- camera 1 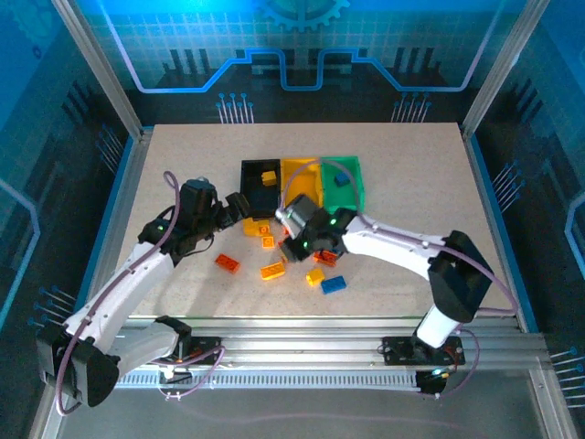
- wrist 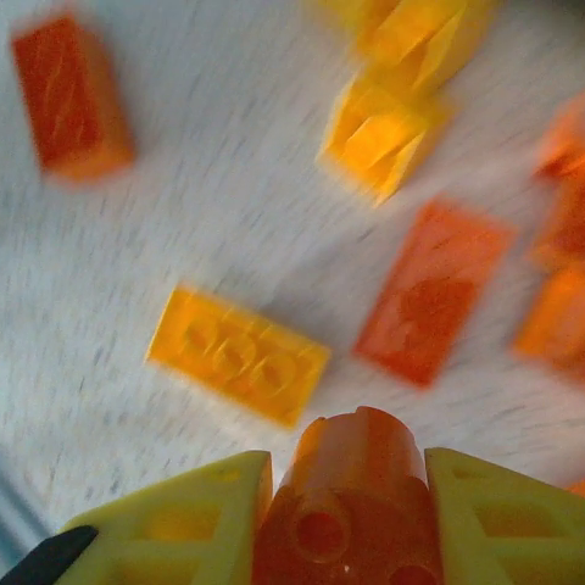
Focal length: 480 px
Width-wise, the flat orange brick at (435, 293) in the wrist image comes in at 3.1 cm.
